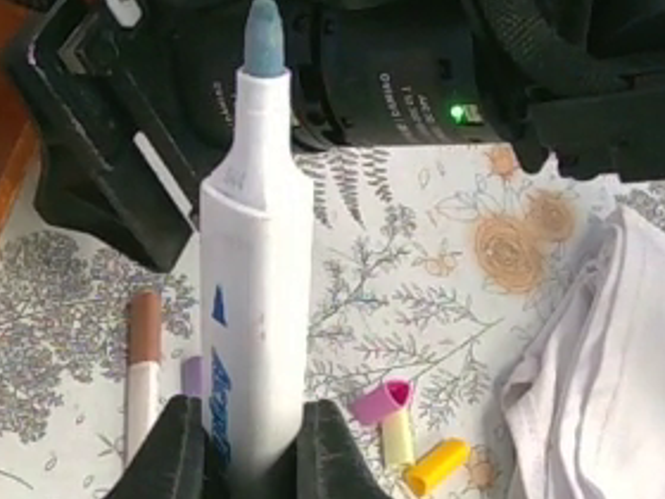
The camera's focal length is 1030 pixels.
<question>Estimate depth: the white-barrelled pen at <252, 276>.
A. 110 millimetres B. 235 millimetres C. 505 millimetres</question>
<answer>A</answer>
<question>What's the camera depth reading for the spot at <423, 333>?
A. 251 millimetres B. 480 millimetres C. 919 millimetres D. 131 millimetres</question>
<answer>B</answer>
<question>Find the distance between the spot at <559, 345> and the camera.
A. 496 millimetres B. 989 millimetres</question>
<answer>A</answer>
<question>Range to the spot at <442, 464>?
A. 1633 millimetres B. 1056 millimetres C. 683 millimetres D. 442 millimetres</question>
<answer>D</answer>
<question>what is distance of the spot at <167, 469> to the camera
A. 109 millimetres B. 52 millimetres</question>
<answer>A</answer>
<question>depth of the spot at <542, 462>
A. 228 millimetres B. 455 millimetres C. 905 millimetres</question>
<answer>B</answer>
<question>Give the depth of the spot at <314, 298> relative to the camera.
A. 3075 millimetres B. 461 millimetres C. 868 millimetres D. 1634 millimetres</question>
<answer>B</answer>
